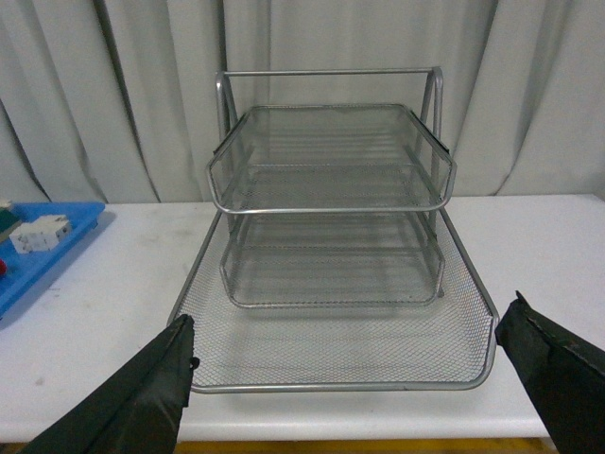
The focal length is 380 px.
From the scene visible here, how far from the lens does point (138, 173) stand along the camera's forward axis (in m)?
0.69

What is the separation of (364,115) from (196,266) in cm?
42.0

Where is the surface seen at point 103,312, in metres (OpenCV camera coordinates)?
(-0.261, 0.106, 0.489)

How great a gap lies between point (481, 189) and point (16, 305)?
777 mm

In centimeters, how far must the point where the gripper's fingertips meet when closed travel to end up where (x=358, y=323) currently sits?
37.2

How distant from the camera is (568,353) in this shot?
7.7 centimetres

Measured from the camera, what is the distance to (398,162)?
2.235 feet

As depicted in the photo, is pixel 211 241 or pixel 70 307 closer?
pixel 211 241

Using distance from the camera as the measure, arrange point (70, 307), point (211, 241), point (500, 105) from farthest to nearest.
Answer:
1. point (500, 105)
2. point (70, 307)
3. point (211, 241)

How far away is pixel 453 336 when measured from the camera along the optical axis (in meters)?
0.31

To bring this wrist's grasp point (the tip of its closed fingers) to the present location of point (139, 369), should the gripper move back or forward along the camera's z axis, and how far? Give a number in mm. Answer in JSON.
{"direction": "back", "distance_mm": 23}

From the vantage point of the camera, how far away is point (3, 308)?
1.563ft

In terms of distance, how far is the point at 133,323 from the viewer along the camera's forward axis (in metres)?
0.47

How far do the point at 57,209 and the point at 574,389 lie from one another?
80.0 cm

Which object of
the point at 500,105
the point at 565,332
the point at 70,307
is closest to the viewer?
the point at 565,332

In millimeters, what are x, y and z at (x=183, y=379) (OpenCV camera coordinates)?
(-29, 36, 92)

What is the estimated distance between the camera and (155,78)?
603 mm

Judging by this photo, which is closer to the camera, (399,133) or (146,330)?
(146,330)

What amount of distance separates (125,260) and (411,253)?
44.1cm

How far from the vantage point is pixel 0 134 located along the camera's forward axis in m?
0.66

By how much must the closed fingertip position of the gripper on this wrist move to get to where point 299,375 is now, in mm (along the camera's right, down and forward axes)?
(-11, 91, 197)

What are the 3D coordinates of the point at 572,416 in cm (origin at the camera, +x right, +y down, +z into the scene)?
(5.6, 3.9, 7.8)

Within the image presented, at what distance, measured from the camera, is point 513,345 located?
0.10 m

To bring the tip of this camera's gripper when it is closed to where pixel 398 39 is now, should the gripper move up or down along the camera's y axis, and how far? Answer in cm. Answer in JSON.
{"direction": "up", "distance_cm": 31.7}

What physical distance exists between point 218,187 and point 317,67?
0.32 m

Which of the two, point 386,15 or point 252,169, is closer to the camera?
point 386,15

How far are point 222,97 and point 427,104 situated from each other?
0.991ft
